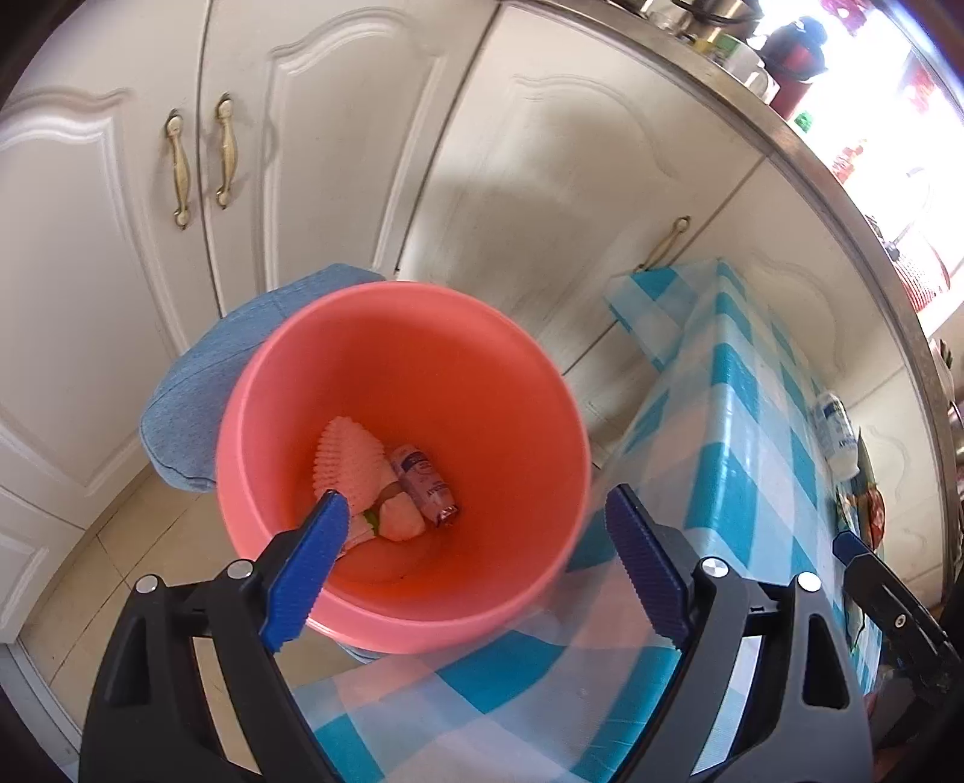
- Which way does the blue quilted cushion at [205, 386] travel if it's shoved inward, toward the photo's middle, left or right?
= right
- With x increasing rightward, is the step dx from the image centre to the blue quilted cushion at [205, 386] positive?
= no
